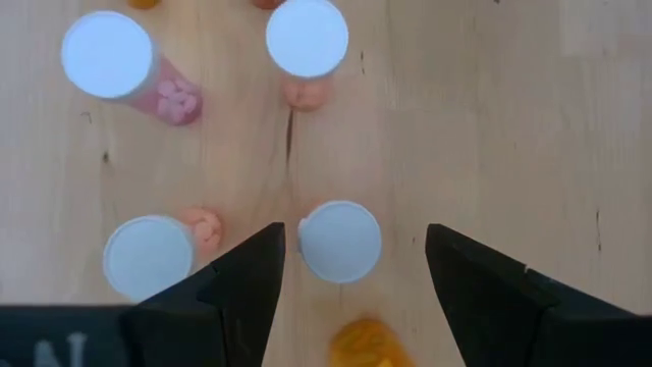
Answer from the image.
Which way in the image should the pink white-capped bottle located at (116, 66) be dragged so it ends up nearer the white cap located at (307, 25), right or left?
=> Right
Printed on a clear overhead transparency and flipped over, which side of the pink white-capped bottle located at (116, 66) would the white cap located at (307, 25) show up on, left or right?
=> Left
